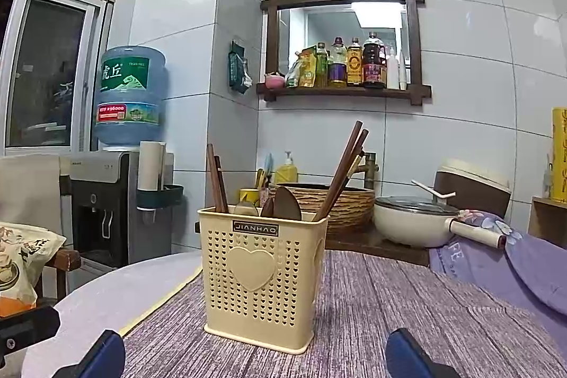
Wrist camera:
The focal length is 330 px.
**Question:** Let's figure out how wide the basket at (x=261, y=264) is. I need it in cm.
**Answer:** 13.7 cm.

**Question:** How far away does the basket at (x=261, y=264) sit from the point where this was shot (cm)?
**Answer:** 35.2 cm.

